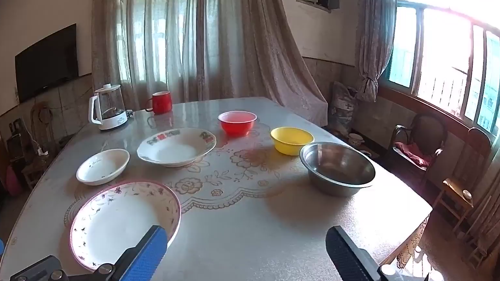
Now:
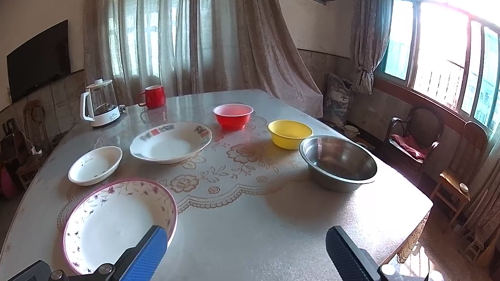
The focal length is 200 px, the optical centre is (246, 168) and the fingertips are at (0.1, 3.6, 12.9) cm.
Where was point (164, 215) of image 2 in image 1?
[169, 215]
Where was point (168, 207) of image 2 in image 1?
[172, 207]
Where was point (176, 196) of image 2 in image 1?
[181, 197]
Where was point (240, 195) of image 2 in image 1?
[241, 198]
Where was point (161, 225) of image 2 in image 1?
[162, 225]
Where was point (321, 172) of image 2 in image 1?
[321, 177]
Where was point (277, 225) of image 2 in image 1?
[276, 226]
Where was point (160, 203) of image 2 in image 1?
[164, 203]
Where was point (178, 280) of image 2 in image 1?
[180, 274]
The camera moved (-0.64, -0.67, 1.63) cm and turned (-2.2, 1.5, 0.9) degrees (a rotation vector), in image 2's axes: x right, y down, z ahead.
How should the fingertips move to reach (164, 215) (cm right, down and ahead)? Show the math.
In image 1: (169, 215)
Lens distortion: small
Corrected for the turn = (169, 215) rotated by (2.2, -1.5, -0.9) degrees = (164, 209)
Disparity in y = 209 - 215 = -6 px, too small to triangulate
Depth ≈ 28.2 cm
Right of the camera ≈ -12.6 cm
Down from the camera ≈ 7.2 cm
From the fingertips = (right, down, depth) - fingertips = (-12.6, 7.2, 28.2) - (0.1, 3.6, 12.9) = (-12.7, 3.6, 15.3) cm
Would the fingertips close on that exact spot? no
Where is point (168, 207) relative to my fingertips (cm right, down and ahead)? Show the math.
In image 1: (172, 207)
Lens distortion: small
Corrected for the turn = (172, 207) rotated by (2.2, -1.5, -0.9) degrees = (167, 201)
Disparity in y = 201 - 207 = -6 px, too small to triangulate
Depth ≈ 28.8 cm
Right of the camera ≈ -12.2 cm
Down from the camera ≈ 6.0 cm
From the fingertips = (right, down, depth) - fingertips = (-12.2, 6.0, 28.8) - (0.1, 3.6, 12.9) = (-12.3, 2.4, 15.9) cm
Would the fingertips close on that exact spot? no
